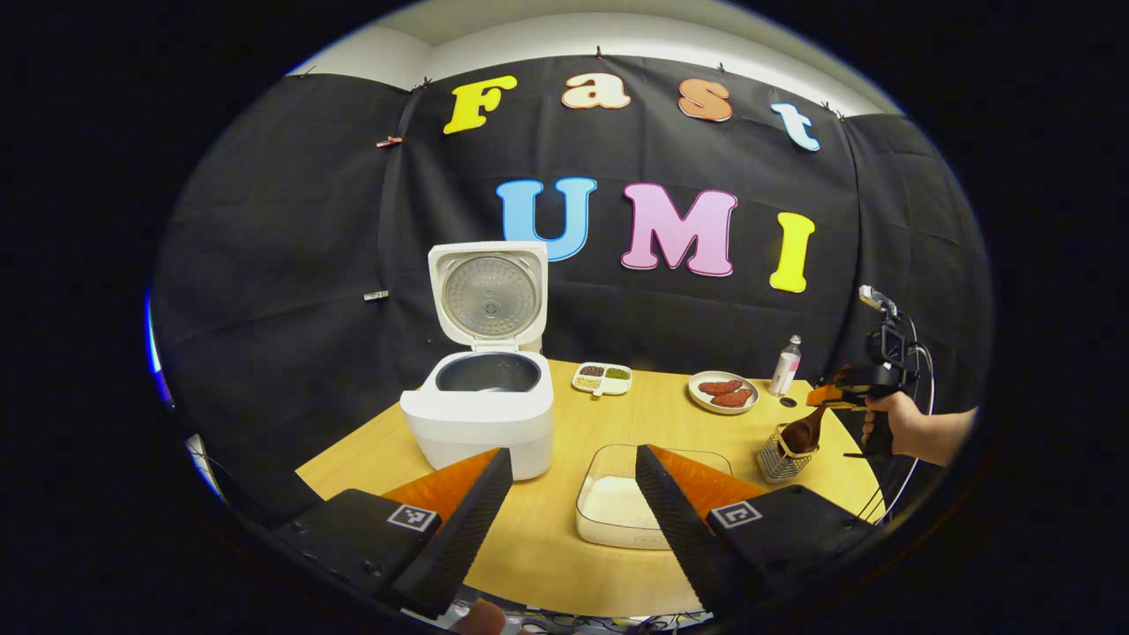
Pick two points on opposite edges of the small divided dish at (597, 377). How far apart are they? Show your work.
True size ≈ 16.5 cm
Opposite edges: (573, 376), (631, 383)
Size in the image = √((631 - 573)² + (383 - 376)²) = 58 px
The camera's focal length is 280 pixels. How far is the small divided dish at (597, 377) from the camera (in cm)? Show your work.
Depth = focal length · true size / size in the image = 280 · 16.5 / 58 = 79.7 cm
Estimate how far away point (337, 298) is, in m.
0.748
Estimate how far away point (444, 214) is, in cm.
86.5
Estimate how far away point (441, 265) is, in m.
0.516
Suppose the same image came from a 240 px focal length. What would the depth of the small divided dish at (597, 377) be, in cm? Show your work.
Depth = focal length · true size / size in the image = 240 · 16.5 / 58 = 68.3 cm
